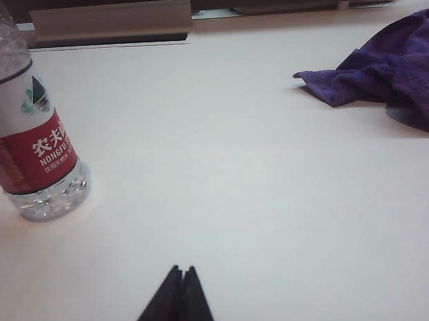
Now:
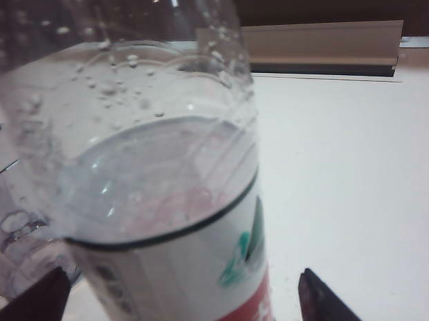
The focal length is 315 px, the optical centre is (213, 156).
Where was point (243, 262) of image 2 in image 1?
[32, 103]
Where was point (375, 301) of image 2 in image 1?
[145, 152]
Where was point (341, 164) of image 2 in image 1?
[141, 96]
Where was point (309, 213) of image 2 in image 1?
[117, 125]
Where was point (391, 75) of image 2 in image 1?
[184, 39]
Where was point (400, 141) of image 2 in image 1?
[179, 78]
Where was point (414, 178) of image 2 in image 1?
[180, 97]
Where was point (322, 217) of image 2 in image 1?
[125, 125]
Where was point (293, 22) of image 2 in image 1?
[113, 2]
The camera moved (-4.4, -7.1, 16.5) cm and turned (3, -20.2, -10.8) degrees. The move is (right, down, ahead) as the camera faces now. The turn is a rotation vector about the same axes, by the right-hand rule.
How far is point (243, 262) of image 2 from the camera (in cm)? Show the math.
Same point in image 1: (32, 103)
Lens distortion: small
Corrected for the turn = (32, 103) rotated by (-3, 20.2, 10.8) degrees = (169, 106)
Disparity in y = 106 - 262 = -156 px
Pixels from centre = 106 - 156 = -50 px
Depth = (focal length * move down - pixels from centre * move ahead) / disparity = (315 * (-7.1) - (-50) * 16.5) / (-156) = (-2236.5 - (-825)) / (-156) = -1411.5 / (-156) = 9.0 cm
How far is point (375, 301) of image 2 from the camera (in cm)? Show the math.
Same point in image 1: (145, 152)
Lens distortion: small
Corrected for the turn = (145, 152) rotated by (-3, 20.2, 10.8) degrees = (257, 166)
Disparity in y = 166 - 301 = -135 px
Pixels from centre = 166 - 156 = 10 px
Depth = (focal length * move down - pixels from centre * move ahead) / disparity = (315 * (-7.1) - 10 * 16.5) / (-135) = (-2236.5 - 165) / (-135) = -2401.5 / (-135) = 17.8 cm
